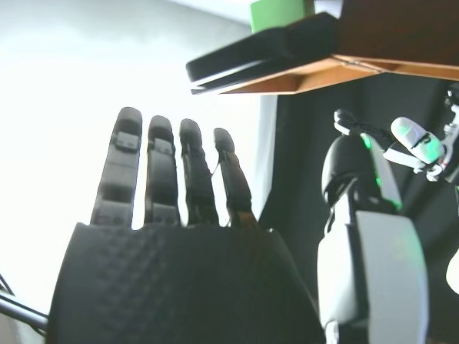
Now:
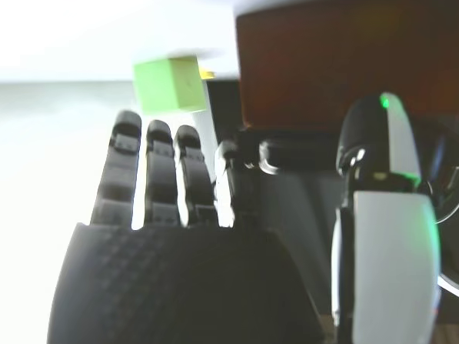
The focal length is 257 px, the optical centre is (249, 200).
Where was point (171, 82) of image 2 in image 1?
[288, 10]
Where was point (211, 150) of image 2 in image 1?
[268, 110]
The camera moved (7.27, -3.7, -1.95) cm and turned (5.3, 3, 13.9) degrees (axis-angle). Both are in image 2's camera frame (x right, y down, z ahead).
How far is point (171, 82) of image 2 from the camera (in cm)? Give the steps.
Match in image 1: (288, 10)
Lens distortion: small
With the camera's turn undone = (288, 10) rotated by (-5.3, -3, -13.9) degrees = (232, 43)
Disparity in x = 232 - 171 = 61 px
Pixels from centre = 232 - 249 = -17 px
Depth = (focal length * move right - pixels from centre * move ahead) / disparity = (257 * 7.27 - (-17) * (-1.95)) / 61 = (1868.39 - 33.15) / 61 = 1835.24 / 61 = 30.1 cm
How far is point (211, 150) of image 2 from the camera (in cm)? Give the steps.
Match in image 1: (268, 110)
Lens distortion: small
With the camera's turn undone = (268, 110) rotated by (-5.3, -3, -13.9) degrees = (236, 135)
Disparity in x = 236 - 211 = 25 px
Pixels from centre = 236 - 249 = -13 px
Depth = (focal length * move right - pixels from centre * move ahead) / disparity = (257 * 7.27 - (-13) * (-1.95)) / 25 = (1868.39 - 25.35) / 25 = 1843.04 / 25 = 73.7 cm
